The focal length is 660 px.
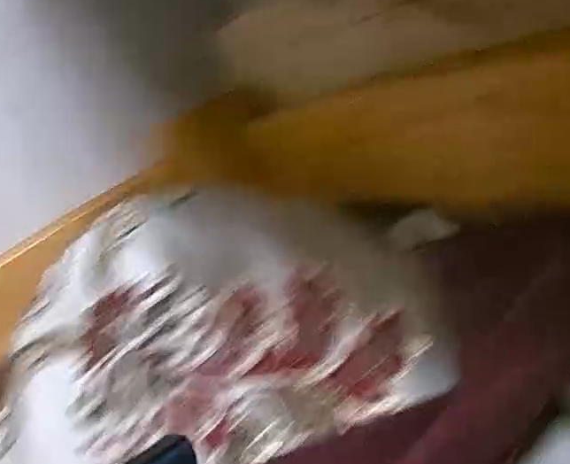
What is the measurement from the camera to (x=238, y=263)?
0.869 feet

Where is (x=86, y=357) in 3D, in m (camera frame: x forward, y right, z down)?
(0.265, -0.085, 0.051)

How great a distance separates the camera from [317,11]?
300mm

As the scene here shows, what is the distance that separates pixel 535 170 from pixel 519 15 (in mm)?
51

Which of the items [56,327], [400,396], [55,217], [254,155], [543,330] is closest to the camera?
[543,330]

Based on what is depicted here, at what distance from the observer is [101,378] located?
0.254 meters

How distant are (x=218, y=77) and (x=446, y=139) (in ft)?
0.942

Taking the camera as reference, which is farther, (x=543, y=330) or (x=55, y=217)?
(x=55, y=217)

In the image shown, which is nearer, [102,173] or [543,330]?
[543,330]

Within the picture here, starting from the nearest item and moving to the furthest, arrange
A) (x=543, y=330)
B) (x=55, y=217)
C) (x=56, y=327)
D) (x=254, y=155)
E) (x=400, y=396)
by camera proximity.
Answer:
(x=543, y=330) → (x=400, y=396) → (x=56, y=327) → (x=254, y=155) → (x=55, y=217)

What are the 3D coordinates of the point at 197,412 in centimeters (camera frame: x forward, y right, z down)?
(22.4, -3.2, 6.2)

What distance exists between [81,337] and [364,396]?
0.432ft

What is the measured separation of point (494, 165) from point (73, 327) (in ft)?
0.630

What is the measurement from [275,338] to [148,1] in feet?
1.091

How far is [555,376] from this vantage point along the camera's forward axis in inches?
6.66

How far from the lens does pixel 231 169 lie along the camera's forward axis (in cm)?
39.5

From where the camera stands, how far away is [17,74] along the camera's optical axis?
441 millimetres

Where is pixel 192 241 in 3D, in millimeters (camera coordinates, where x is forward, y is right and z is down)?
(282, -40, 4)

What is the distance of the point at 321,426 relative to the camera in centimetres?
20.9

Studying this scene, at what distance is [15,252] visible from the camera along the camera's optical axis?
410mm

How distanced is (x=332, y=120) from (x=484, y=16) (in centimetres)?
12.6

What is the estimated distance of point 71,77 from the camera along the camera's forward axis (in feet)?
1.494
